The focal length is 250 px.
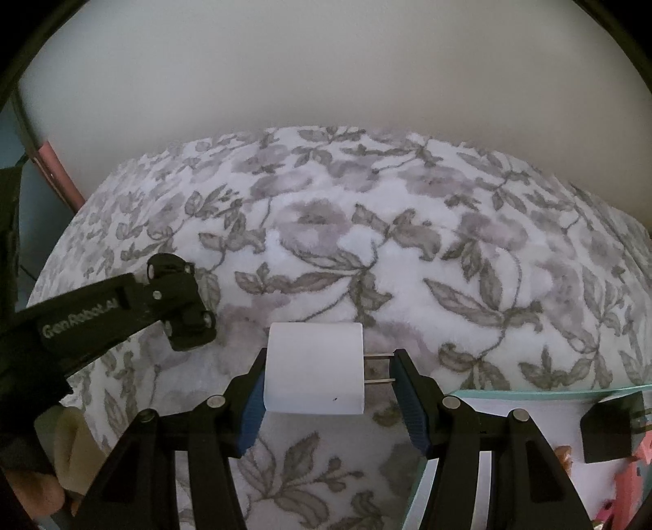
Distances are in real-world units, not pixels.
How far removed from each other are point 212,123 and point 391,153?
1.139ft

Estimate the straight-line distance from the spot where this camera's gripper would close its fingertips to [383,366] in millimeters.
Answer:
33

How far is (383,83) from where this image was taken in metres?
0.246

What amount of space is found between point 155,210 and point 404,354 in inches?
13.45

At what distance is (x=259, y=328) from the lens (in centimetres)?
16.2

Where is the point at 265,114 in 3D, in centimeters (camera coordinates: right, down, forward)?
(-10.6, -28.1, 32.8)

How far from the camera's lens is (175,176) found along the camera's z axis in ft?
1.000

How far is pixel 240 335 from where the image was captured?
0.162 metres

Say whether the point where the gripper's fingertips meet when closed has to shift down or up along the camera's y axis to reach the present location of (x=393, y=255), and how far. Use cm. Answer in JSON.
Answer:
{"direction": "up", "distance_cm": 5.9}

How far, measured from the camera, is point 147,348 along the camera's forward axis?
0.165 metres

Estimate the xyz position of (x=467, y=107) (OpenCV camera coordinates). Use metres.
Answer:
(0.181, -0.238, 0.231)

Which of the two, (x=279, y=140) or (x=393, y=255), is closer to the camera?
(x=393, y=255)

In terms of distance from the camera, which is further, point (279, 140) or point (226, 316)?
point (279, 140)

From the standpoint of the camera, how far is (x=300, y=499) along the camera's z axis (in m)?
0.105

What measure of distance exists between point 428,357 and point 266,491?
12.8 centimetres

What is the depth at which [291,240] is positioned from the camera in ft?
0.618

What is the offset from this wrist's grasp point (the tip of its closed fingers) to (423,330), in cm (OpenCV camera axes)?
(5.6, -1.0, 1.6)

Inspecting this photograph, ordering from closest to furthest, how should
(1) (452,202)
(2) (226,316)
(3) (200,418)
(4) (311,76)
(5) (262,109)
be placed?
1. (3) (200,418)
2. (2) (226,316)
3. (1) (452,202)
4. (4) (311,76)
5. (5) (262,109)

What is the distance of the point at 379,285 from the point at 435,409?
0.101 metres

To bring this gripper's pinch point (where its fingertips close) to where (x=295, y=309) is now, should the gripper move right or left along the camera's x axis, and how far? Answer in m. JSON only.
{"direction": "left", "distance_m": 0.024}

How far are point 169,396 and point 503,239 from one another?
289mm

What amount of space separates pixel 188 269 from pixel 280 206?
0.329ft

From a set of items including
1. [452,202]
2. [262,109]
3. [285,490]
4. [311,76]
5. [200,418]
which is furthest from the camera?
[262,109]

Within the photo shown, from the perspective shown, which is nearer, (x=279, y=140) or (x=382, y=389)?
(x=382, y=389)

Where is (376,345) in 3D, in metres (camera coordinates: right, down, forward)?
(0.028, 0.035, 0.146)

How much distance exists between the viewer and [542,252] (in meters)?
0.157

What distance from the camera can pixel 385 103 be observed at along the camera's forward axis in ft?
0.888
